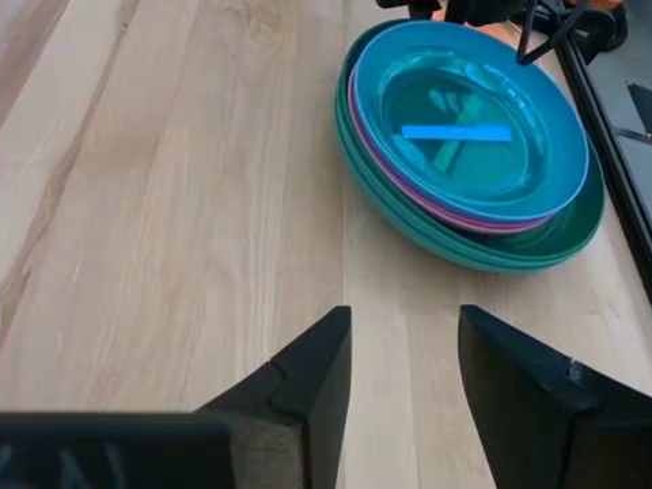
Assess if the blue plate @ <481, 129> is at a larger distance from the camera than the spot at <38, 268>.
yes
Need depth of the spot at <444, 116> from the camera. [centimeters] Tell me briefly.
In this image, the depth of the spot at <444, 116> is roughly 35.2 centimeters.
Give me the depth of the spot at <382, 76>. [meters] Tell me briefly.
From the viewpoint of this photo, the spot at <382, 76> is 0.337 meters away.
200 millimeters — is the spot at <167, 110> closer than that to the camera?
no
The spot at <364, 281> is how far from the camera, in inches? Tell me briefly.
In this image, the depth of the spot at <364, 281> is roughly 12.7 inches.
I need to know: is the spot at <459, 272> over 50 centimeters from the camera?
no
